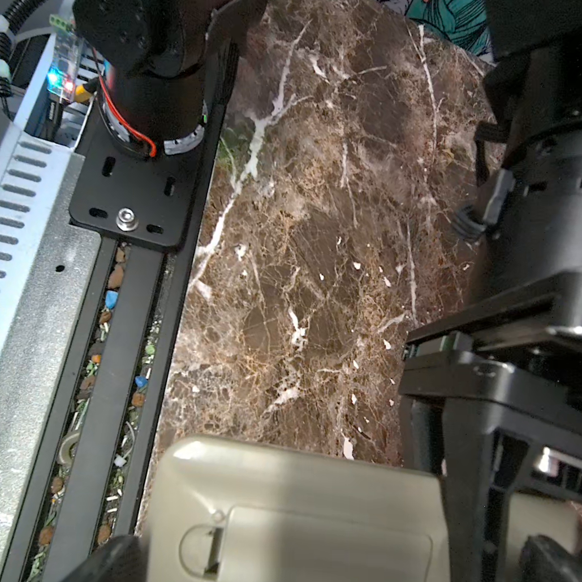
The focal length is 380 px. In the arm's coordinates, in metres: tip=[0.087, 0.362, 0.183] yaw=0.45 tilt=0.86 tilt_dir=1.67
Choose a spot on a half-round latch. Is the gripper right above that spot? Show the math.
Half-round latch: pixel (199, 551)
Where the gripper would land: (315, 554)
Offset right in the image ≈ -0.027 m
Offset up in the image ≈ 0.001 m
Image right, in the arm's axes = (cos(yaw), sin(yaw)) = (cos(0.45), sin(0.45)) = (0.900, 0.435)
Image up, in the arm's axes = (-sin(yaw), cos(yaw)) = (-0.435, 0.900)
Move = offset right × image right + offset up × image up = -0.027 × (0.900, 0.435) + 0.001 × (-0.435, 0.900) = (-0.025, -0.011) m
Target = tip + move = (0.087, 0.362) + (-0.025, -0.011) = (0.062, 0.351) m
Length of the move = √((-0.025)² + (-0.011)²) = 0.027 m
Lined up (within 0.02 m)? 0.027 ≥ 0.02, so no
